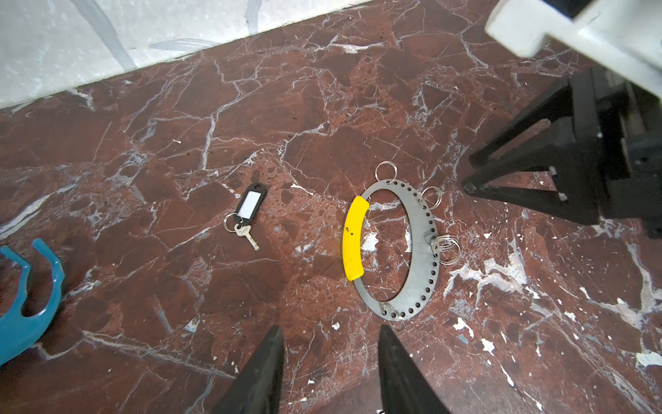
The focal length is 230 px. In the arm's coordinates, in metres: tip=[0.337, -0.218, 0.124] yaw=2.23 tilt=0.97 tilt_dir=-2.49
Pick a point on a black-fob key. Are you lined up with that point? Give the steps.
Black-fob key: at (247, 211)
Spot straight below the gripper: (326, 342)
Error right in the image ≈ -0.083 m
Error up in the image ≈ 0.112 m
Image right, in the arm's axes = (cos(yaw), sin(yaw)) = (cos(2.23), sin(2.23)) = (-0.612, 0.790)
Image up, in the arm's axes = (-sin(yaw), cos(yaw)) = (-0.790, -0.612)
Move = error right × image right + error up × image up = -0.083 × (-0.612, 0.790) + 0.112 × (-0.790, -0.612) = (-0.038, -0.134) m
Target = tip + move = (0.337, -0.218) + (-0.038, -0.134) = (0.299, -0.352) m
Length of the move = √((-0.038)² + (-0.134)²) = 0.139 m
Lined up (within 0.02 m)? 0.139 ≥ 0.02, so no
